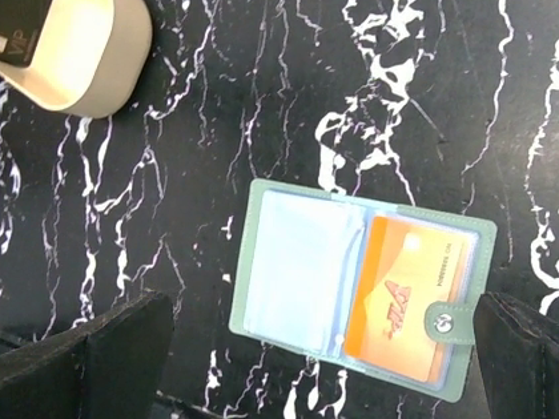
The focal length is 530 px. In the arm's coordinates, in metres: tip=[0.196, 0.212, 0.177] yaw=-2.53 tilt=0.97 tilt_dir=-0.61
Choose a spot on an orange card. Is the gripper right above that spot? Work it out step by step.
Orange card: pixel (410, 298)
Going straight down, the gripper lands at: (452, 276)
Offset right in the picture ≈ -0.024 m
Offset up in the picture ≈ -0.013 m
Picture right, in the arm's axes = (cos(yaw), sin(yaw)) = (cos(-2.53), sin(-2.53)) = (-0.819, -0.574)
Picture up, in the arm's axes = (-sin(yaw), cos(yaw)) = (0.574, -0.819)
Move = offset right × picture right + offset up × picture up = -0.024 × (-0.819, -0.574) + (-0.013) × (0.574, -0.819) = (0.012, 0.024) m
Goal = tip + move = (0.196, 0.212) + (0.012, 0.024) = (0.208, 0.236) m
Distance to move = √(0.012² + 0.024²) = 0.027 m
Lined up (within 0.02 m)? 0.027 ≥ 0.02, so no
